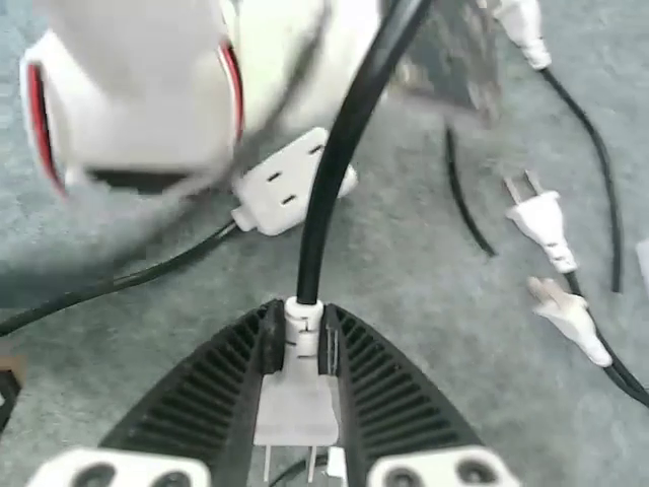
How far away does the point at (x=574, y=199) sit from the point where this was shot? Answer: 25.6 cm.
Looking at this photo, what's the depth of the point at (x=283, y=176)? Answer: 22.1 cm.
i need the depth for the point at (x=359, y=188) Answer: 24.9 cm.
From the point at (x=595, y=87), how far is the point at (x=283, y=176)? Answer: 19.6 cm.
Which sits closer to the camera, the point at (x=32, y=149) or the point at (x=595, y=87), in this frame? Answer: The point at (x=32, y=149).
Along the viewing direction, how far away is the point at (x=625, y=121)? Answer: 26.9 cm.
Estimate, in the real 3D scene, the distance from the point at (x=616, y=389) to the point at (x=32, y=149). Answer: 31.9 cm.
